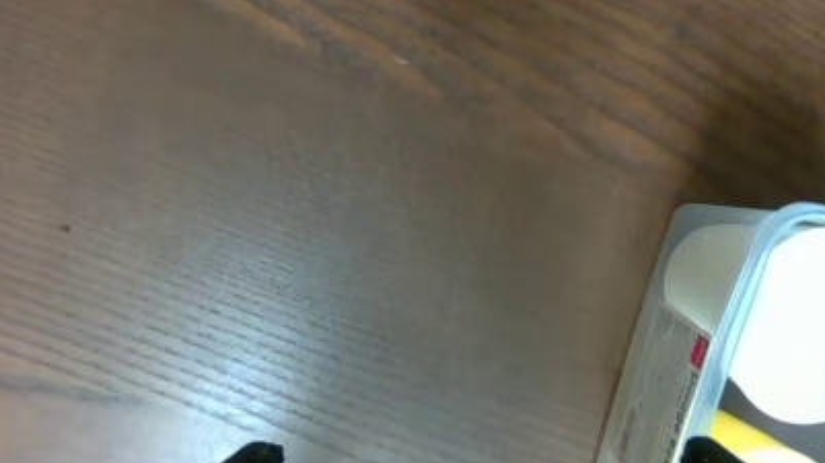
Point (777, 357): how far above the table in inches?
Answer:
3.3
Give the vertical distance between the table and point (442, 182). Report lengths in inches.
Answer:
0.0
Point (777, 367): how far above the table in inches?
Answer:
3.3
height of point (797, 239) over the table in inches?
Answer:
3.3
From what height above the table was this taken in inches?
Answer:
12.4
